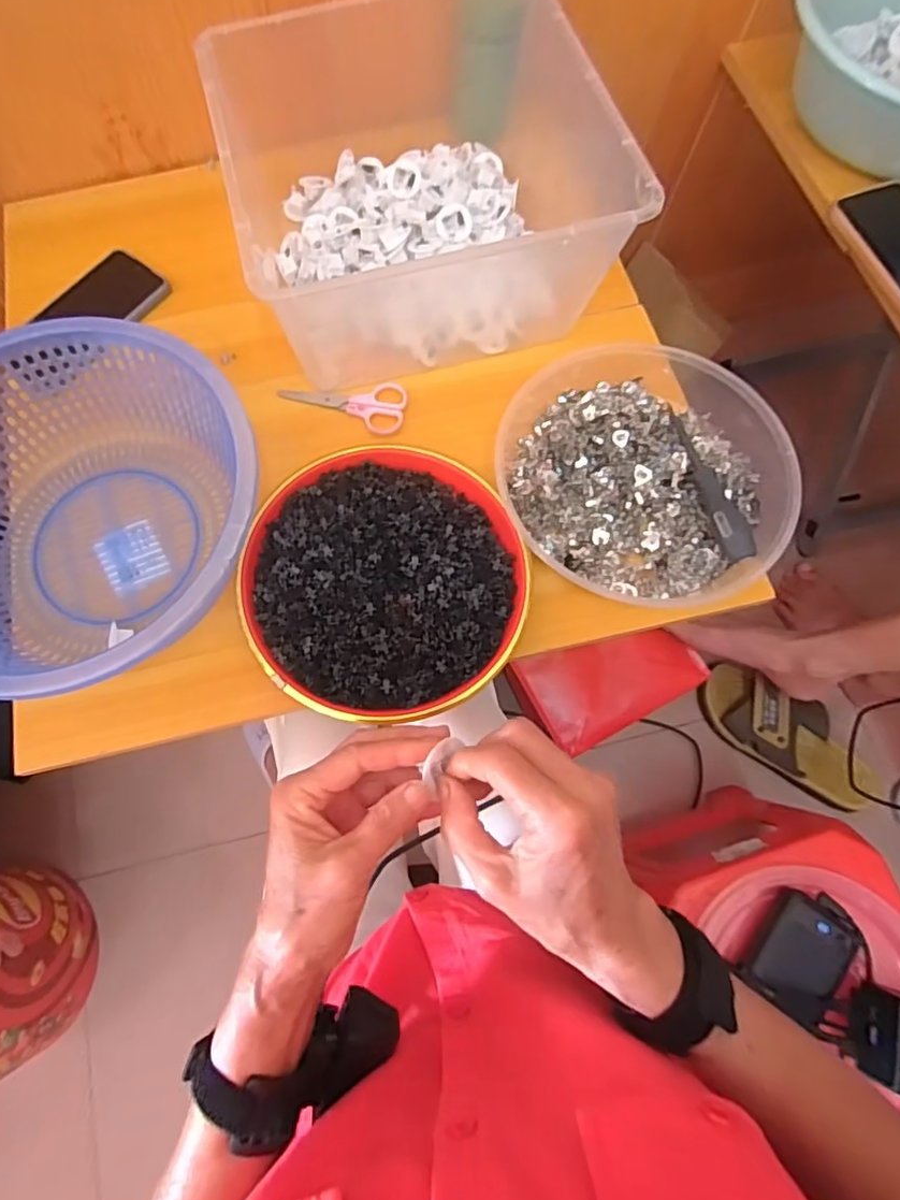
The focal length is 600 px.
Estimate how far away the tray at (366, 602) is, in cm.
47.4
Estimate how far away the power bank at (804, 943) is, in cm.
57.7
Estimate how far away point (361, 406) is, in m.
0.540
